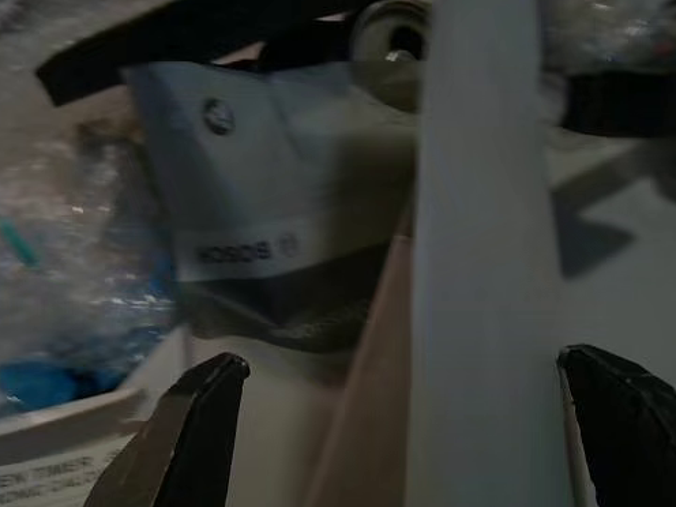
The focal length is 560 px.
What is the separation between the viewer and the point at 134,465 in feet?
0.23

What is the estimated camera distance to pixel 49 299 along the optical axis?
209 millimetres

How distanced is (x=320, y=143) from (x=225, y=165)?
0.04m

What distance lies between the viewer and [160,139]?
0.19 metres

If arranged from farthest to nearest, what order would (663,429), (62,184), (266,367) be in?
(62,184), (266,367), (663,429)

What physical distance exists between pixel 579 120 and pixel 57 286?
0.19 metres

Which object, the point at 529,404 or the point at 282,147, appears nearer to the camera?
the point at 529,404

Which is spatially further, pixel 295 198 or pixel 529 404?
pixel 295 198

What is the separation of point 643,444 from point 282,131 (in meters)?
0.16

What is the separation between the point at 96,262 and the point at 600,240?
183 millimetres

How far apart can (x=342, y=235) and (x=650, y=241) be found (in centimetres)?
10.3

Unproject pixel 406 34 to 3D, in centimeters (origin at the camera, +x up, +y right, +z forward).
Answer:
(9.1, 2.9, 23.4)

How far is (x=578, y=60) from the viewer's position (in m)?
0.21

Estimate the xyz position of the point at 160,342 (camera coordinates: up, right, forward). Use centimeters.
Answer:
(-3.2, -6.2, 19.3)

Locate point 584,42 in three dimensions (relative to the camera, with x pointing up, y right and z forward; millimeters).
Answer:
(81, 95, 215)

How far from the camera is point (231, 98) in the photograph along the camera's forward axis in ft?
0.65

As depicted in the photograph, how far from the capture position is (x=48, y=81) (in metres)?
0.22

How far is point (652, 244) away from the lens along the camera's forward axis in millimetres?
178

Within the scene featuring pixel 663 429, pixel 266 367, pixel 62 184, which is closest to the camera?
pixel 663 429

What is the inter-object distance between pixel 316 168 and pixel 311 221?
0.02 metres

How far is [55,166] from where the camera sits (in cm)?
24.3

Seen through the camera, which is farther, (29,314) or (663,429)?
(29,314)

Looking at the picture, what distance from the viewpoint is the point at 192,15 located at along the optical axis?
22.2 cm
